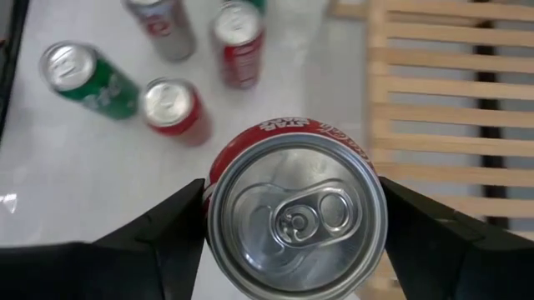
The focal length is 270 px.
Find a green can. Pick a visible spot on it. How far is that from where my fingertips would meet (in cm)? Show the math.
Where the fingertips would meet: at (290, 194), depth ~ 10.9 cm
Green can: at (84, 78), depth ~ 27.8 cm
Forward = object depth - fingertip depth = 27.8 - 10.9 = 16.9 cm
Right of the fingertips ~ -19.8 cm
Down from the fingertips ~ -9.2 cm
Total distance = sqrt(forward**2 + right**2 + down**2) = sqrt(16.9**2 + (-19.8)**2 + (-9.2)**2) = 27.6 cm
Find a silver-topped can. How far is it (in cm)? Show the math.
Pixel: (295, 199)
Edge pixels: (209, 208), (385, 208)
Size in pixels = 385 - 209 = 176 px
Actual size ~ 5.5 cm
Depth = focal length * actual size / size in pixels = 270 * 5.5 / 176 = 8.4 cm
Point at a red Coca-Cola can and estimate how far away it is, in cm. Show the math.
Pixel: (238, 28)
Edge pixels: (214, 44), (262, 44)
Size in pixels = 262 - 214 = 48 px
Actual size ~ 5.5 cm
Depth = focal length * actual size / size in pixels = 270 * 5.5 / 48 = 30.9 cm
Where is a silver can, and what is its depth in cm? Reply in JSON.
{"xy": [160, 15], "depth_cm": 30.9}
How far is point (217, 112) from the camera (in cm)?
40.8
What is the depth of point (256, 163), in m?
0.085
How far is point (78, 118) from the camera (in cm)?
39.4
